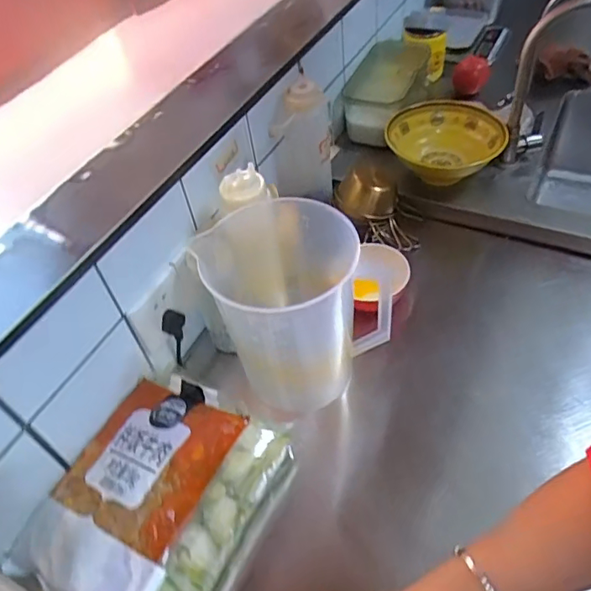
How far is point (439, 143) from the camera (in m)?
0.847
